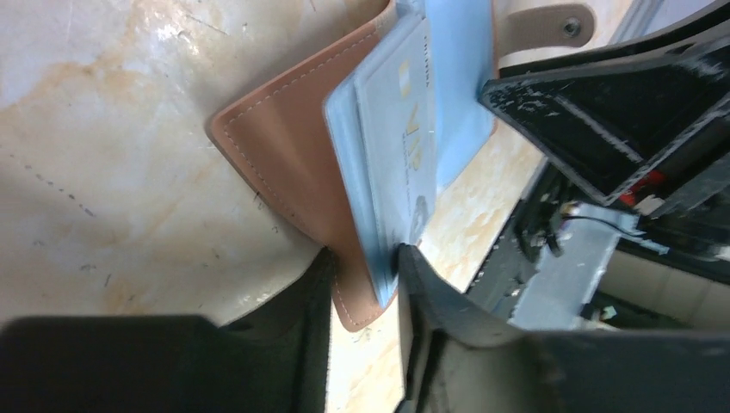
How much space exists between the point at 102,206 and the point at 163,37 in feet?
0.147

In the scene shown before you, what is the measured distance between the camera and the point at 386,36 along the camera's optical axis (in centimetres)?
11.0

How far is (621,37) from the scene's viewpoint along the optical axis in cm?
38.6

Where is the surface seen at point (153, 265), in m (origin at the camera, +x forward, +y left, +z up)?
(0.106, 0.062, -0.017)

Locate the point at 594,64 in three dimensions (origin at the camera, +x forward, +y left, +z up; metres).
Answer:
(0.160, -0.097, 0.062)

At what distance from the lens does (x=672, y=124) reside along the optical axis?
0.151 meters

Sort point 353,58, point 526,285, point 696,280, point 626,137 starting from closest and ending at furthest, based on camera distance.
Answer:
1. point 353,58
2. point 626,137
3. point 526,285
4. point 696,280

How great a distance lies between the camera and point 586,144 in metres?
0.174

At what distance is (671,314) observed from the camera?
3657mm

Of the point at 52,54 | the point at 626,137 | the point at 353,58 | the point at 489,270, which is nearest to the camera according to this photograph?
the point at 52,54

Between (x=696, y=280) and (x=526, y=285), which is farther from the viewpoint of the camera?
(x=696, y=280)

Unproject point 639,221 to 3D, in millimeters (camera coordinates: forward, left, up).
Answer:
(305, -222, -12)

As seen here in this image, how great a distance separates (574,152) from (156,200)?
0.582ft

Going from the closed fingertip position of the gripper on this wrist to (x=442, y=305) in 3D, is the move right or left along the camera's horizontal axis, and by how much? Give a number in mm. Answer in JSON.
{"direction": "right", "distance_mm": 17}

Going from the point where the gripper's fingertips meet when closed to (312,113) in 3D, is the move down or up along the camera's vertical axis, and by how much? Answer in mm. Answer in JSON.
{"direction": "up", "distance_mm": 47}

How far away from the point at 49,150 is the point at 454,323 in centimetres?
9.6

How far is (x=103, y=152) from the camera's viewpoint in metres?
0.089

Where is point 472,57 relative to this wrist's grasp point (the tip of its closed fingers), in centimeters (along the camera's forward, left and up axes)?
(2.3, -4.7, 8.9)

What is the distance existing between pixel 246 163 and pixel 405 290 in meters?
0.064

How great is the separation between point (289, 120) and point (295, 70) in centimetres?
1.6

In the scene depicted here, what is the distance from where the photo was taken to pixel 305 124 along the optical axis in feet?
0.363

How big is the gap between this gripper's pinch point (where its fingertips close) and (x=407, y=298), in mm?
39

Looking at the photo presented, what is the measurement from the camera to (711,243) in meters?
0.261

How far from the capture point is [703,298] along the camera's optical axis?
135.28 inches

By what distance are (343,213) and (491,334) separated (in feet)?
0.212

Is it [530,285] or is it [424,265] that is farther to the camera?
[530,285]

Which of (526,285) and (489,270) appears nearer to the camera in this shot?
(489,270)
